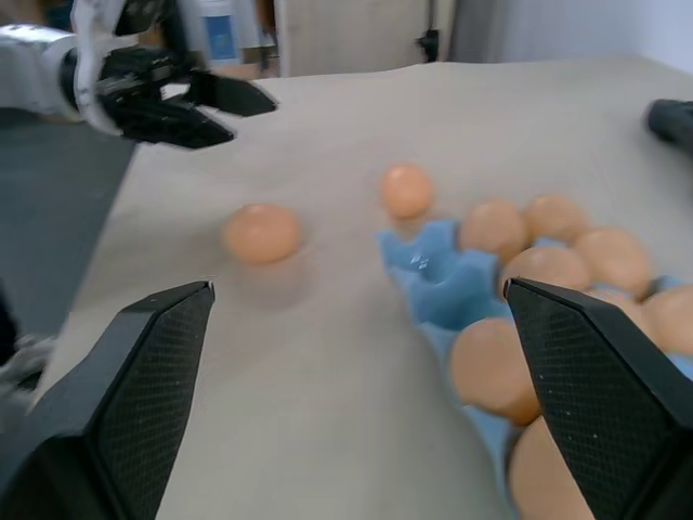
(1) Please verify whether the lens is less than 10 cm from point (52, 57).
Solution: nope
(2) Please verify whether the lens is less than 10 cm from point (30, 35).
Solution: nope
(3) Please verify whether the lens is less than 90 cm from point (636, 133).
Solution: yep
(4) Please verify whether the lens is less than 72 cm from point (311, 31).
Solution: nope
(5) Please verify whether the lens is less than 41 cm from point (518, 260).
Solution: yep
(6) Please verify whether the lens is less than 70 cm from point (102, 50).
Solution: yep
